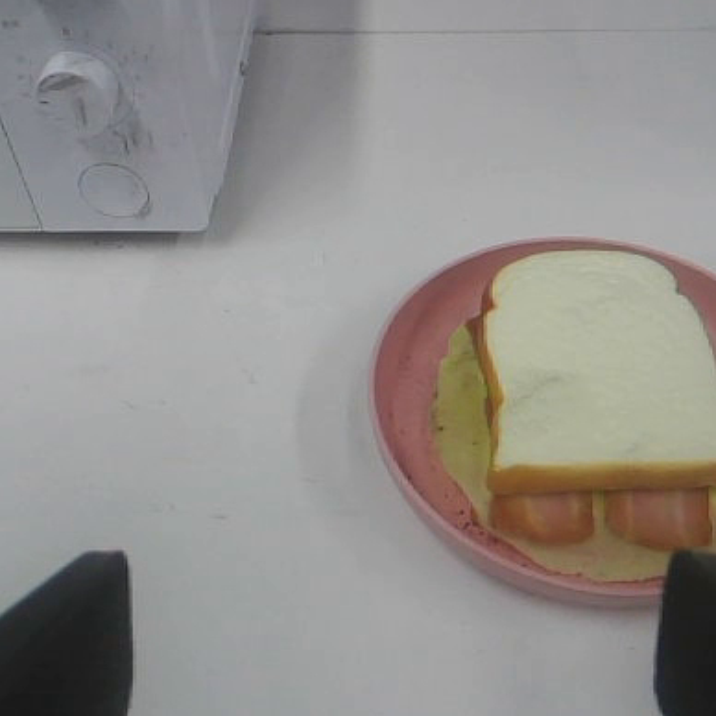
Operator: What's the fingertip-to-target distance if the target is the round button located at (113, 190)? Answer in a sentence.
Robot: I estimate 430mm.
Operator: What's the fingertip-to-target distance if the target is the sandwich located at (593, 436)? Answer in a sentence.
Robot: I estimate 278mm.
